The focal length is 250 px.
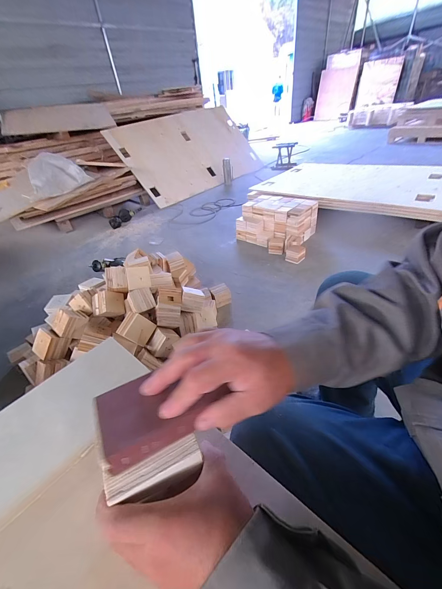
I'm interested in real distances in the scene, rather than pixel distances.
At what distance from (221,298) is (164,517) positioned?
1140 mm

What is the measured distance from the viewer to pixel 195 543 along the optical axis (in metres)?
0.20

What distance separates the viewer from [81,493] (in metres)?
0.31

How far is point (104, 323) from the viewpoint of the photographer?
3.608ft

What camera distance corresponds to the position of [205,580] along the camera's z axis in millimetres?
194

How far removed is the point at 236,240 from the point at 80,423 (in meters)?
1.72

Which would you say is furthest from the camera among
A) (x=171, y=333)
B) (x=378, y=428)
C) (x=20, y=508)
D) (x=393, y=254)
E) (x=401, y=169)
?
(x=401, y=169)

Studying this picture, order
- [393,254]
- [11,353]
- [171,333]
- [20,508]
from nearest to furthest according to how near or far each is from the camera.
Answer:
[20,508]
[171,333]
[11,353]
[393,254]

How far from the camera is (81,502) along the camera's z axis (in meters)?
0.31

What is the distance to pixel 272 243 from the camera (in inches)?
67.99

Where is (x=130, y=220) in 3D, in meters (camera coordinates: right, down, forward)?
(-0.940, -0.769, 2.595)

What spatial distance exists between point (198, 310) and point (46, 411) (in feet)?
2.33

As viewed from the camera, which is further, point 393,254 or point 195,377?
point 393,254

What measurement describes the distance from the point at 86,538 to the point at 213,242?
185.6 cm

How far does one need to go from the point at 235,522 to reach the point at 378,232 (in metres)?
1.93

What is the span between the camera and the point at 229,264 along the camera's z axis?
66.33 inches

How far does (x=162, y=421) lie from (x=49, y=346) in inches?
37.16

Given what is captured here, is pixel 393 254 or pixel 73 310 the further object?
pixel 393 254

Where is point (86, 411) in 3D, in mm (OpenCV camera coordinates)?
(-209, 182, 389)

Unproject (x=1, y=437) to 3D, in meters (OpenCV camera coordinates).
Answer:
(-0.324, 0.211, 0.370)

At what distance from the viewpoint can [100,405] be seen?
0.847 ft

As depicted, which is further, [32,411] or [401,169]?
[401,169]

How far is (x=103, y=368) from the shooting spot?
45.2cm
